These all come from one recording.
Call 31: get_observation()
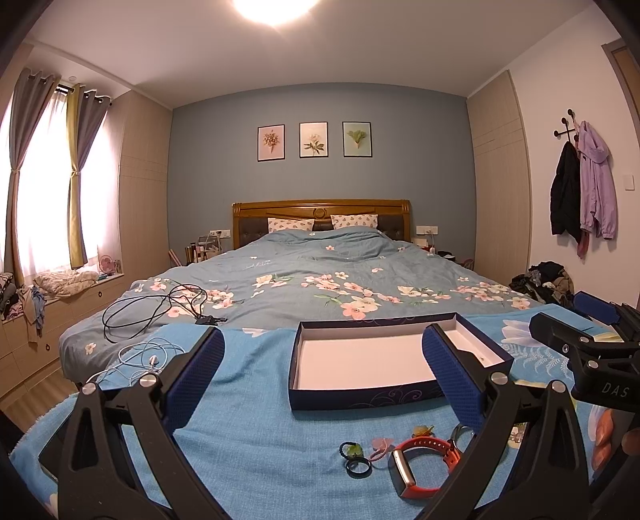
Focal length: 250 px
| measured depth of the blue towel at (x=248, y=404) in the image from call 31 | 24 cm |
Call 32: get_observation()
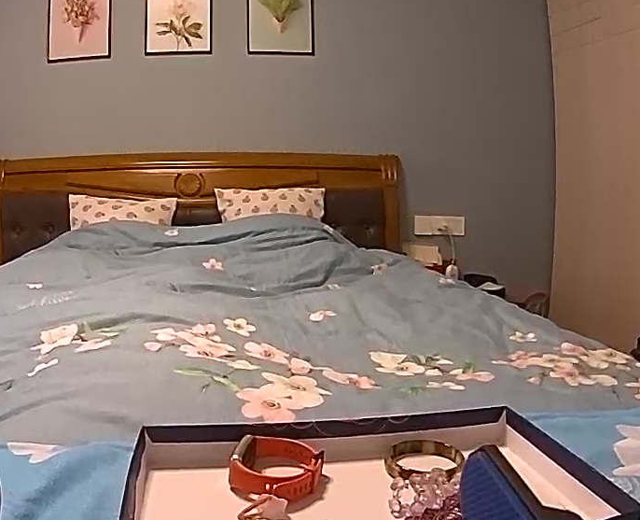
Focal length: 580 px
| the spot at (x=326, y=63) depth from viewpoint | 245 cm |
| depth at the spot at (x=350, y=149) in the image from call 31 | 232 cm |
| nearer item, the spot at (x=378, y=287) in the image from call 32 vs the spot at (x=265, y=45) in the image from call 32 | the spot at (x=378, y=287) in the image from call 32 |
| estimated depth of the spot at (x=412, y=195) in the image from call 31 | 237 cm |
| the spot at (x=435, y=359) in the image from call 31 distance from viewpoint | 9 cm |
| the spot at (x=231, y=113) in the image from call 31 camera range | 229 cm |
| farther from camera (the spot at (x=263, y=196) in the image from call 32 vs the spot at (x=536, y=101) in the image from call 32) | the spot at (x=536, y=101) in the image from call 32 |
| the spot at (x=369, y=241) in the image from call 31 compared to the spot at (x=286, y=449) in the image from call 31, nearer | the spot at (x=286, y=449) in the image from call 31 |
